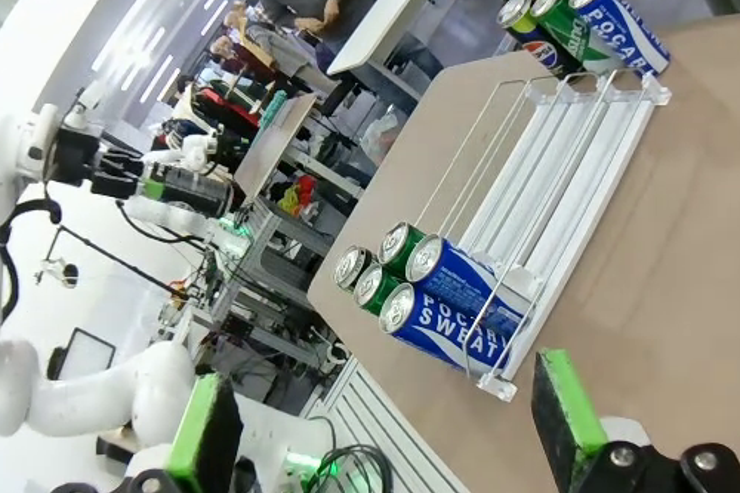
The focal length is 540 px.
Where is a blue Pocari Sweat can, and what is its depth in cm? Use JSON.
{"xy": [440, 268], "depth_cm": 48.3}
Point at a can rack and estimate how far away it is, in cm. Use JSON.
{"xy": [532, 225], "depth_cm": 62.0}
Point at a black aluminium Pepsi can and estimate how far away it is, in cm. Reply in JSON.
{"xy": [515, 18], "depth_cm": 64.9}
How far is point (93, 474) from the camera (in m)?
2.822
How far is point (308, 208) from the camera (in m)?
3.736
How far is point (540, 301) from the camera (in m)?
0.541
